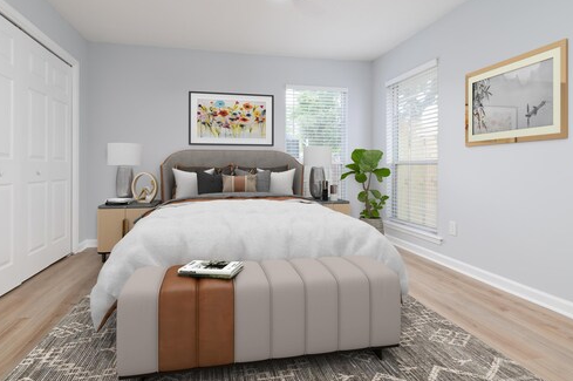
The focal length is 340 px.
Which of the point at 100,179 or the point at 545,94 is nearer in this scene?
the point at 545,94

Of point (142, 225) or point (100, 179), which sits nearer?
point (142, 225)

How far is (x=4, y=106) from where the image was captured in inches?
98.9

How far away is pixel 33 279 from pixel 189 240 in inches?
80.0

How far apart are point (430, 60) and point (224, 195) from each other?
2.72 metres

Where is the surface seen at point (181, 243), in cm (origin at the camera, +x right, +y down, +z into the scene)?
(-62, 31, 200)

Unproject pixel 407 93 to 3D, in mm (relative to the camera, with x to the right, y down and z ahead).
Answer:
(1522, -1244, 4372)

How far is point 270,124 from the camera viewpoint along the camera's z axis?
15.5 feet

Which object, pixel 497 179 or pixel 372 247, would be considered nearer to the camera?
pixel 372 247

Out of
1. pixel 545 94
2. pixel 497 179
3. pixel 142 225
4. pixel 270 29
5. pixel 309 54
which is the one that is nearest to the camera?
pixel 142 225

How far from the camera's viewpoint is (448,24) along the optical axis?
3542 mm

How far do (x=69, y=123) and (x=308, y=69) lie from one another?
10.4ft

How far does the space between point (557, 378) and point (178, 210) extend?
7.90ft

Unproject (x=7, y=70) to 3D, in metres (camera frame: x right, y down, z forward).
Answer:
(-2.22, -0.95, 2.53)

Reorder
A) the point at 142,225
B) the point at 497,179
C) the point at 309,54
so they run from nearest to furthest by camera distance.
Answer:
the point at 142,225 < the point at 497,179 < the point at 309,54

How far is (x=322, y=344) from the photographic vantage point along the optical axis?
173cm

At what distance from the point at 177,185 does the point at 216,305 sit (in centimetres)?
260

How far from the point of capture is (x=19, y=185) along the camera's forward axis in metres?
2.75

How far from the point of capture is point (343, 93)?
16.5 feet

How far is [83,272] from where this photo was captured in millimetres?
3250

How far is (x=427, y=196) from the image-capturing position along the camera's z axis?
4087 mm

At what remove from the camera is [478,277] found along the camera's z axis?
3305 millimetres

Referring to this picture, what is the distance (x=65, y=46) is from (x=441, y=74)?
407 cm
